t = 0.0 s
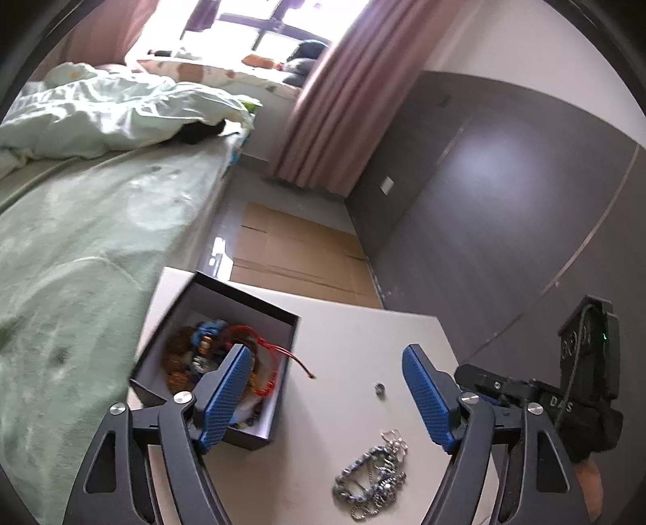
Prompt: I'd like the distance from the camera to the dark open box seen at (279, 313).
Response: 0.217 m

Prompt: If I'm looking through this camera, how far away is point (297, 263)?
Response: 1.090 m

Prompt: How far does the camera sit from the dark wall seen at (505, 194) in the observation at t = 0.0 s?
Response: 0.634 m

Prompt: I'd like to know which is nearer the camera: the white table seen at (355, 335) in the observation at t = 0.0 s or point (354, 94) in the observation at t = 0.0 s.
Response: the white table seen at (355, 335) in the observation at t = 0.0 s

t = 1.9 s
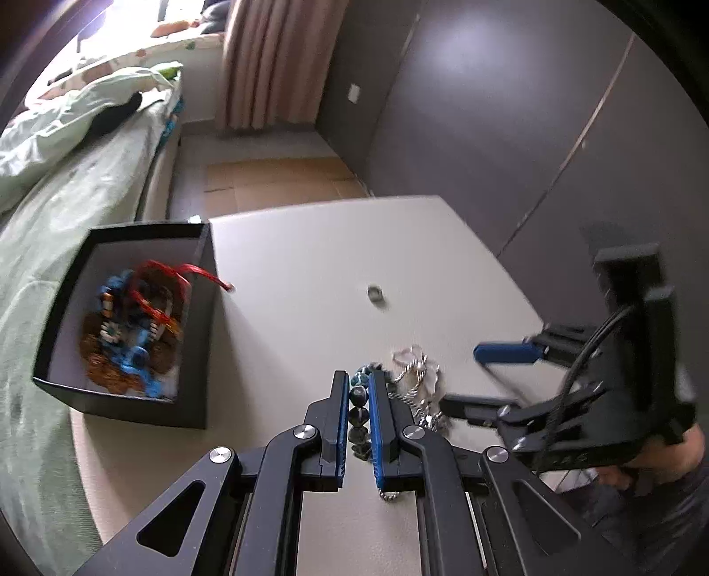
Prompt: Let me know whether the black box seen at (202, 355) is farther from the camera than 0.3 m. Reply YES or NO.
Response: NO

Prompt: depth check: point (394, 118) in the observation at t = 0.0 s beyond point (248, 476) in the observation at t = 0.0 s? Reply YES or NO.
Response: YES

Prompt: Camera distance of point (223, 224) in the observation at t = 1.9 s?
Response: 0.227 m

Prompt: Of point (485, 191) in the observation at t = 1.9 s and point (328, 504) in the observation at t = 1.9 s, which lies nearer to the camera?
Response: point (328, 504) in the observation at t = 1.9 s

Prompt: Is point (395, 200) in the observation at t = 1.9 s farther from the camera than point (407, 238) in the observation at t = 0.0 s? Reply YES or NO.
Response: NO

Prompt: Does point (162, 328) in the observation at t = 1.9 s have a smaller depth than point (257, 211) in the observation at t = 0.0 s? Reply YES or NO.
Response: YES

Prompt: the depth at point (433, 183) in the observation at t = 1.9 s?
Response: 0.786 m

